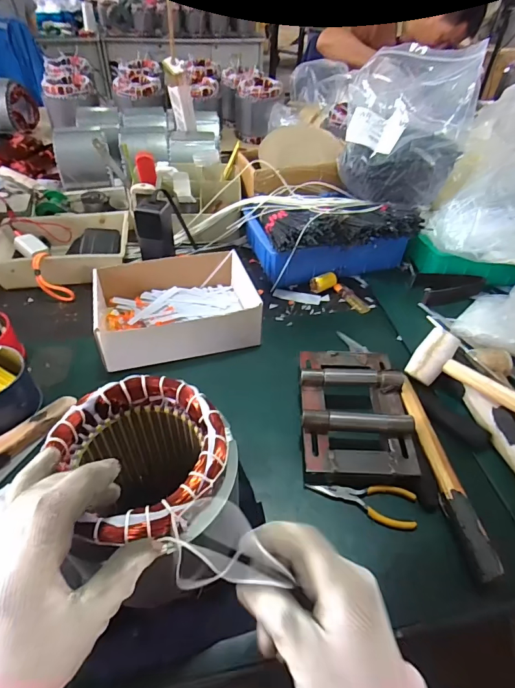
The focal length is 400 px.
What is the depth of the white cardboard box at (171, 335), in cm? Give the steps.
Edge pixels: (93, 326), (260, 296)
True size across the view ≈ 27.7 cm
Apparent size = sqrt((260 - 93)^2 + (326 - 296)^2) = 170 px
Depth = focal length * true size / apparent size = 400 * 27.7 / 170 = 65.2 cm
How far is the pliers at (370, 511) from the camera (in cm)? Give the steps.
Edge pixels: (306, 487), (417, 501)
True size across the view ≈ 12.8 cm
Apparent size = sqrt((417 - 306)^2 + (501 - 487)^2) = 112 px
Depth = focal length * true size / apparent size = 400 * 12.8 / 112 = 45.7 cm
